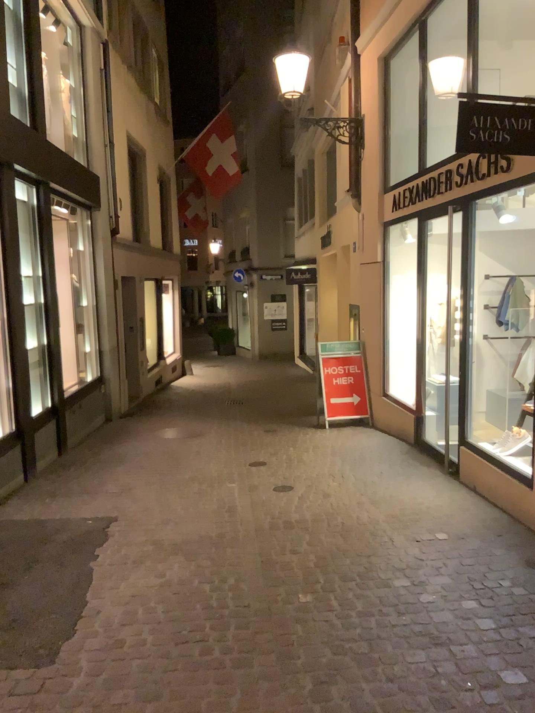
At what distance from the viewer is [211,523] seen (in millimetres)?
4438

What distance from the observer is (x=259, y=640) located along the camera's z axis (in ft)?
9.37

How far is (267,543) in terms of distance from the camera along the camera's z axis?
4059mm

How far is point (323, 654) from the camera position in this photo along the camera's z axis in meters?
2.73

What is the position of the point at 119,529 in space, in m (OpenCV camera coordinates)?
(-1.07, 1.32, 4.34)

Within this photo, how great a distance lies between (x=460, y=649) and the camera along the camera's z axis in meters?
2.72

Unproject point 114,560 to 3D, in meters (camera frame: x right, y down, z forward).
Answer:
(-0.97, 1.35, 3.81)

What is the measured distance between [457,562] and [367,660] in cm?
119

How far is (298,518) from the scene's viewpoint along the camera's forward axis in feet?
14.9

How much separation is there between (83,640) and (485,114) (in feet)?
11.8

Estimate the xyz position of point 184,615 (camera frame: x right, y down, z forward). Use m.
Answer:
(-0.43, 1.39, 3.10)

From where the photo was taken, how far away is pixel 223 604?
3209mm

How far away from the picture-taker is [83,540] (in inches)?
164

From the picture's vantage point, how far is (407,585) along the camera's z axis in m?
3.36
